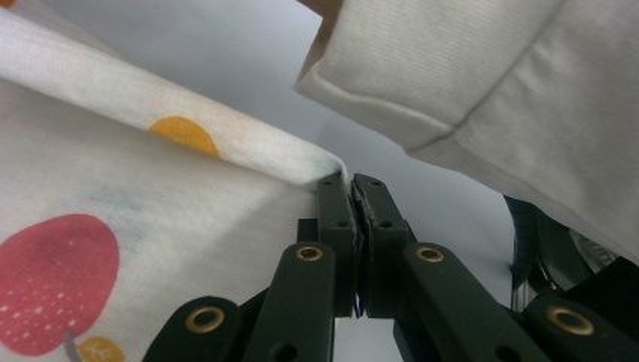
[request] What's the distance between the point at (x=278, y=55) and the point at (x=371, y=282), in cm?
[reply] About 15.2 centimetres.
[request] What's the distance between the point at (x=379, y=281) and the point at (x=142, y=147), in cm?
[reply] About 8.9 centimetres.
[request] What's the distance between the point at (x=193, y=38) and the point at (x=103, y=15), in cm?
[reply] About 3.9 centimetres.
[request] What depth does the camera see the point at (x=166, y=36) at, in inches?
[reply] About 6.2 inches.
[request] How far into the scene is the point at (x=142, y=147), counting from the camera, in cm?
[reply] About 11.2 centimetres.
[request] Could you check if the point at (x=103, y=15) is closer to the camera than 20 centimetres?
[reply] Yes.
